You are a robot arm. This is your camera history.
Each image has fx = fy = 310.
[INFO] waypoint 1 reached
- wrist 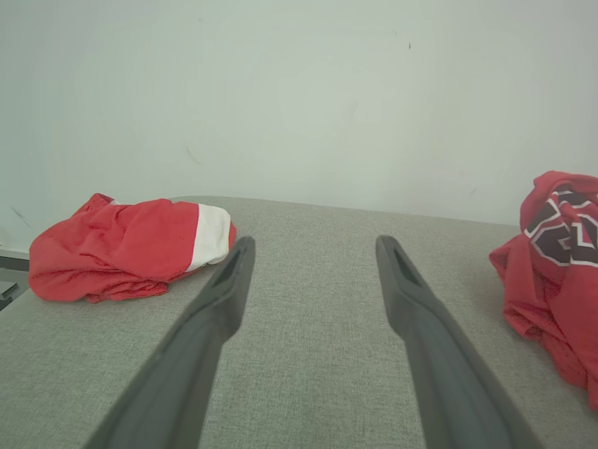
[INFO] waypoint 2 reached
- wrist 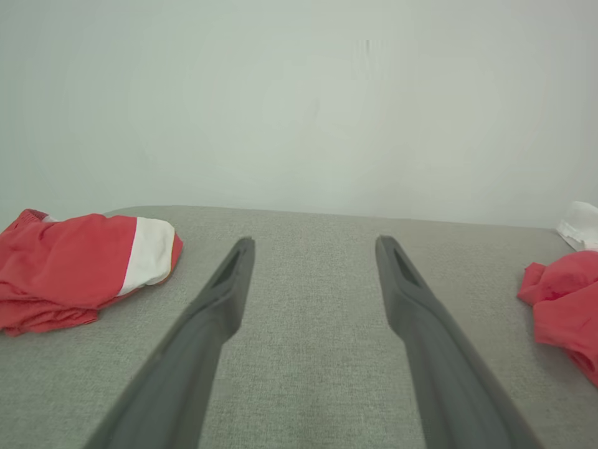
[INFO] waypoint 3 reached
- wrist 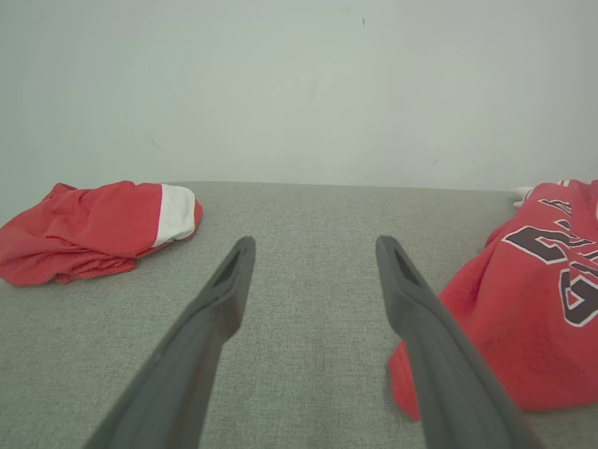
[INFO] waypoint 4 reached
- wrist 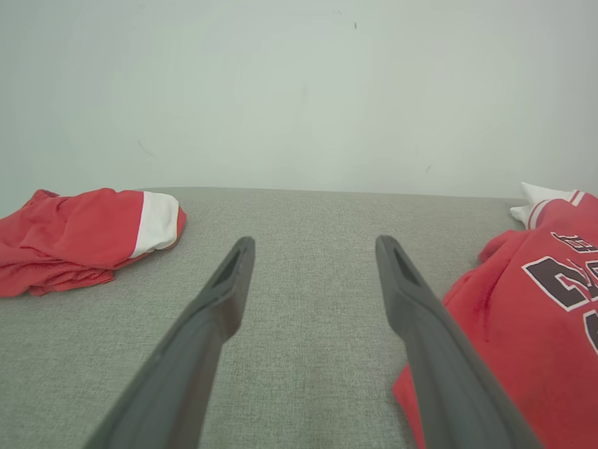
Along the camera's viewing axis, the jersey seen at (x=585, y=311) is 20.0 cm out.
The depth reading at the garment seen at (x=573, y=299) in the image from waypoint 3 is 21.3 cm.
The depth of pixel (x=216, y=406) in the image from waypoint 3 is 18.4 cm.
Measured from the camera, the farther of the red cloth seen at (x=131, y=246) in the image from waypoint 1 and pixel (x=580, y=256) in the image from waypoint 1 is the red cloth seen at (x=131, y=246) in the image from waypoint 1.
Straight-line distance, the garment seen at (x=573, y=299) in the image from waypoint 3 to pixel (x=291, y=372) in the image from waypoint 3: 22.0 cm.
